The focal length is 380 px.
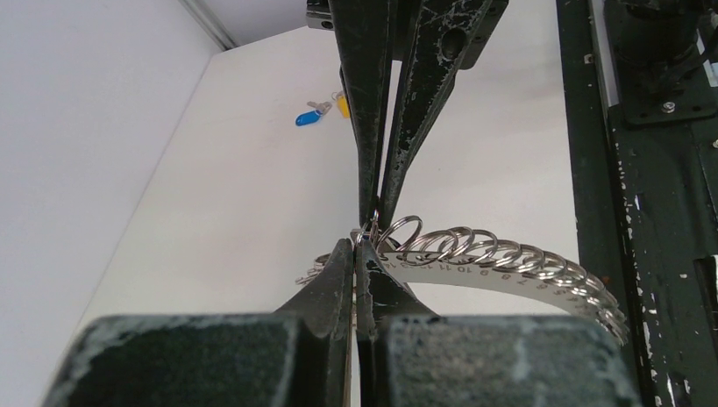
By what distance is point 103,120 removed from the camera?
25.61 inches

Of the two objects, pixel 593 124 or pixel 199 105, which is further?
pixel 199 105

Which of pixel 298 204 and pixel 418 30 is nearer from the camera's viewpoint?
pixel 418 30

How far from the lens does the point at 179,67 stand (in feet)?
2.600

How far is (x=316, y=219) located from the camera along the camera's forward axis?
0.499 meters

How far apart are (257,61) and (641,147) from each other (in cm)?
67.5

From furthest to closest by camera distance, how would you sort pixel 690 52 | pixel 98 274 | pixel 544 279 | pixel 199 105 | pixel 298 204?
pixel 199 105 → pixel 98 274 → pixel 298 204 → pixel 690 52 → pixel 544 279

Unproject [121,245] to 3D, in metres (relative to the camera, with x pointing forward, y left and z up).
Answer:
(0.659, 0.416, -0.073)

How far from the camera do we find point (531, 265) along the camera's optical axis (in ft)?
0.489

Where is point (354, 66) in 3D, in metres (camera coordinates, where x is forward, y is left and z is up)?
(0.122, 0.001, 0.044)

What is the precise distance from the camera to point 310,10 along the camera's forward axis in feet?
0.549

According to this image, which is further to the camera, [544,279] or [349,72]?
[544,279]

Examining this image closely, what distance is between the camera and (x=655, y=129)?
0.363 m

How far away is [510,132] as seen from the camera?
43.7 cm

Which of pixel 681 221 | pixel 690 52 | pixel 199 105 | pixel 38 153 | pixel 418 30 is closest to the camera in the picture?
pixel 418 30

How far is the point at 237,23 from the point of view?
33.47 inches

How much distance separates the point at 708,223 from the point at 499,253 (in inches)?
9.48

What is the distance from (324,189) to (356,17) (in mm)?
409

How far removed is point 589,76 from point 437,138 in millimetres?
188

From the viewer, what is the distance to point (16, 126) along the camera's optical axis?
0.542 m

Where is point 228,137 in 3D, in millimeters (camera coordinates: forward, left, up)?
(682, 236, 119)

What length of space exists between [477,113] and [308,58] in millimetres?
366
